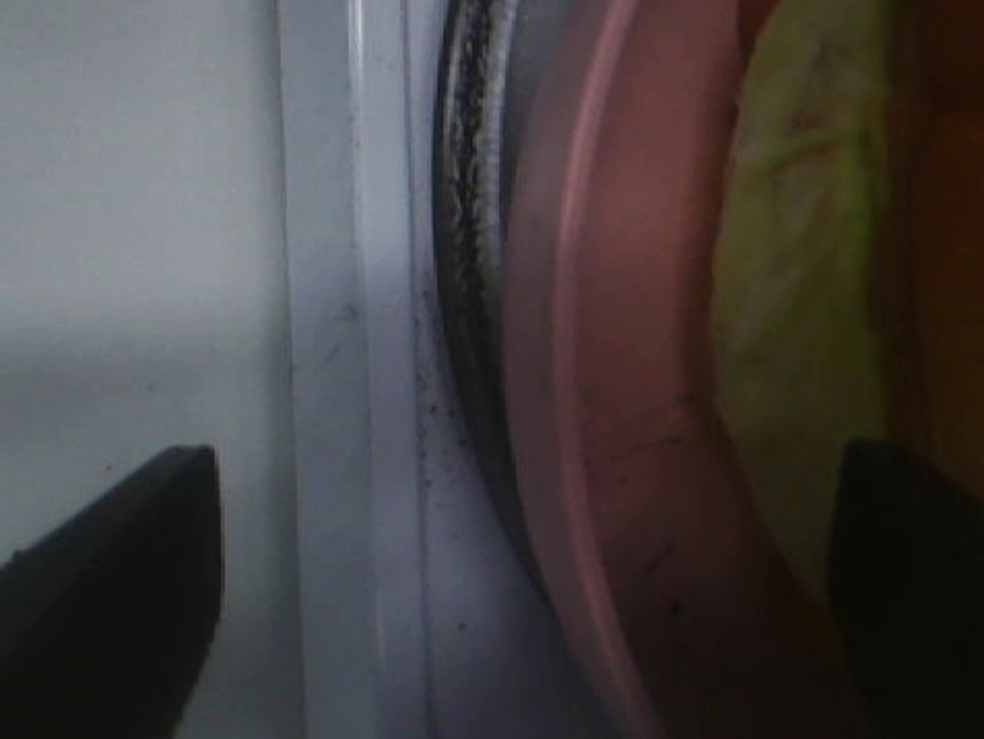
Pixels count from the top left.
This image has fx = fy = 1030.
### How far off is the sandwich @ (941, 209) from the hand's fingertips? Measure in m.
0.084

